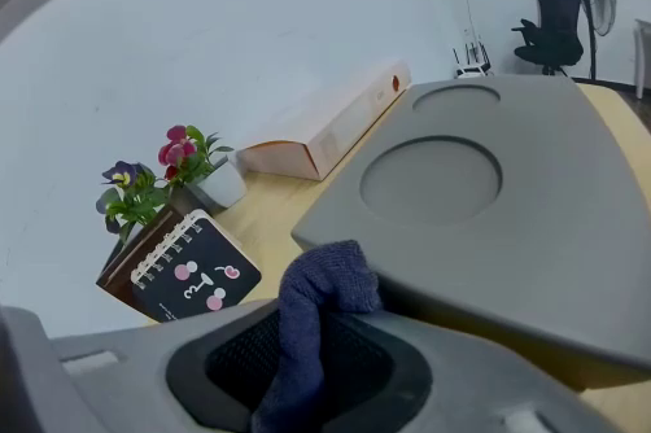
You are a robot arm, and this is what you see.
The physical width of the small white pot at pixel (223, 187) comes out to 6.5 cm.
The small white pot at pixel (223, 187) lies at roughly 30.9 cm from the camera.
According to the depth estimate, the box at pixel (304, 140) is 20.9 cm from the camera.
